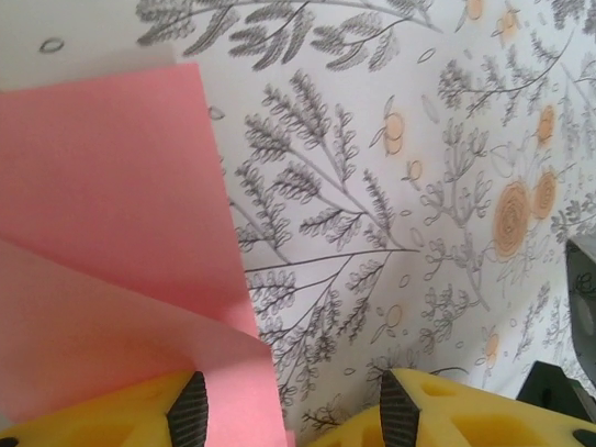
**Question:** What depth would a depth sensor at the camera report for the folded paper located at (74, 220), in inches?
**Answer:** 2.9 in.

**Question:** Say how far the spot at (62, 166) is from the folded paper located at (74, 220). [inches]
**Answer:** 0.4 in.

**Question:** Between the spot at (96, 122) and the spot at (474, 409), how far is it, in inches?
**Answer:** 3.2 in.

**Question:** The spot at (474, 409) vs the spot at (239, 211), which is nearer the lens?
**Answer:** The spot at (474, 409).

**Question:** Report the depth value at the spot at (357, 18). [inches]
**Answer:** 5.1 in.

